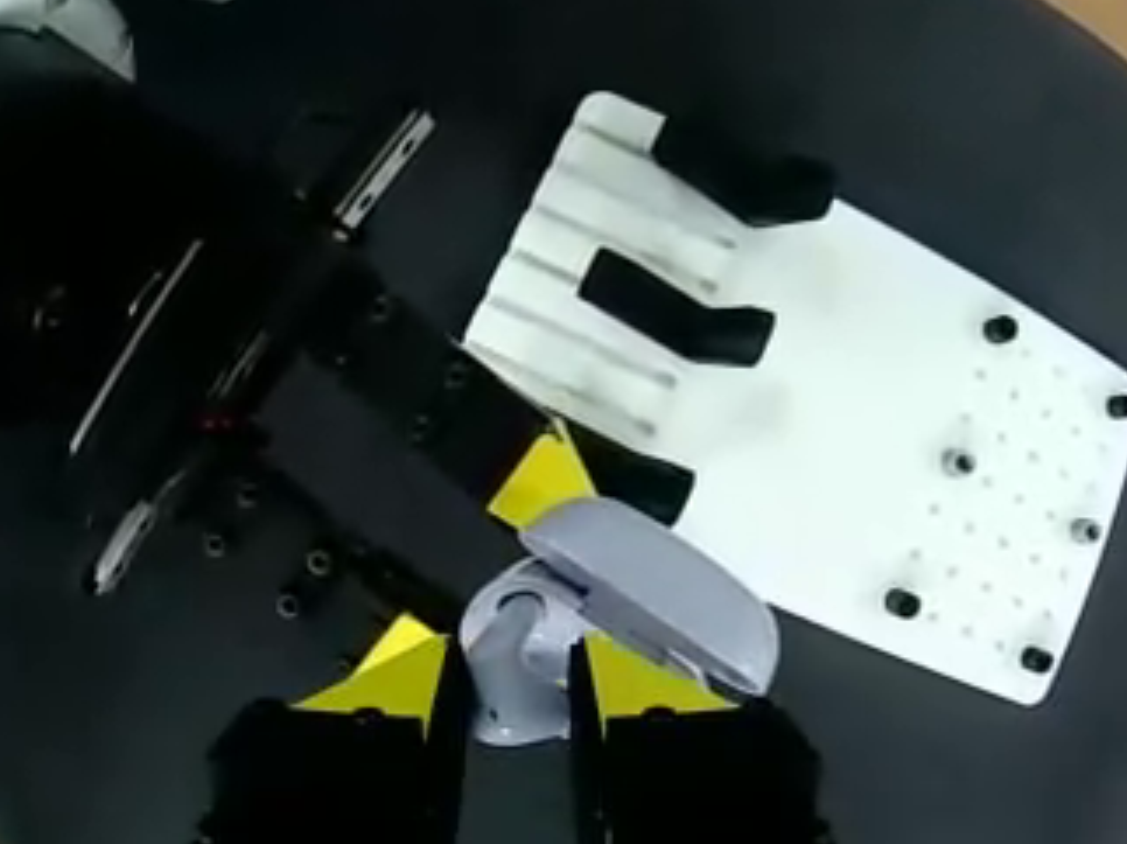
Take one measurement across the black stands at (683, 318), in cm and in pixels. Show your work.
True size ≈ 6.6 cm
Edge pixels: (582, 278), (761, 349)
Apparent size = sqrt((761 - 582)^2 + (349 - 278)^2) = 193 px
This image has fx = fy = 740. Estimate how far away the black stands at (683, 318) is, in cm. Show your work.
Depth = focal length * true size / apparent size = 740 * 6.6 / 193 = 25.3 cm
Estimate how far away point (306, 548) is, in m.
0.139
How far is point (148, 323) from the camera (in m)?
0.134
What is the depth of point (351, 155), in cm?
14.8
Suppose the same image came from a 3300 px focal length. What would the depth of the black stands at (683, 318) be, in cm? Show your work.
Depth = focal length * true size / apparent size = 3300 * 6.6 / 193 = 112.8 cm
